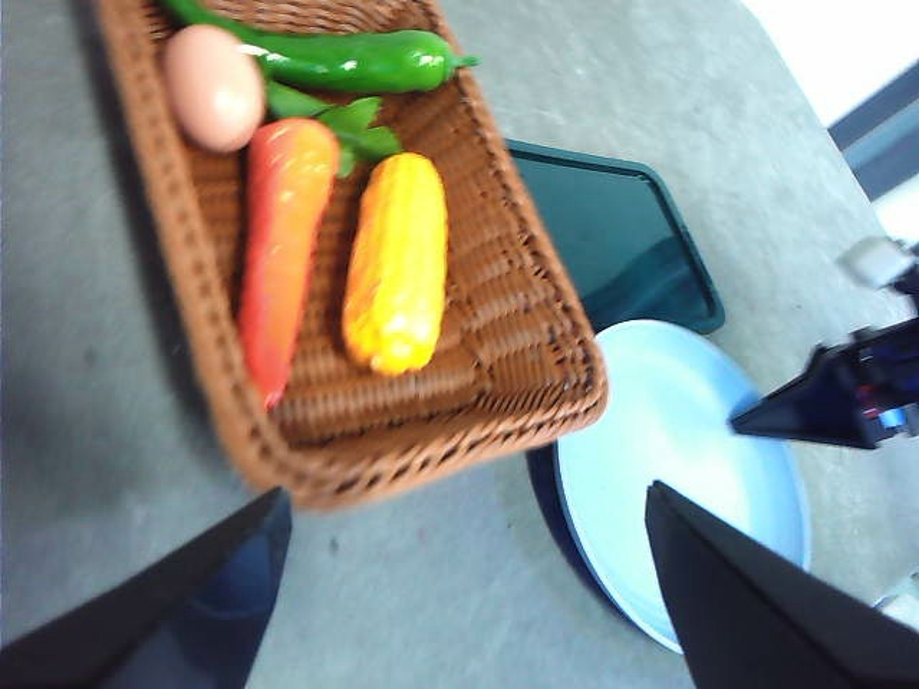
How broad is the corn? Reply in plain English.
A gripper closing on the corn needs an opening of about 47 millimeters.
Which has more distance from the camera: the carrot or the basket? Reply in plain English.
Between the basket and the carrot, the greater distance from the camera belongs to the carrot.
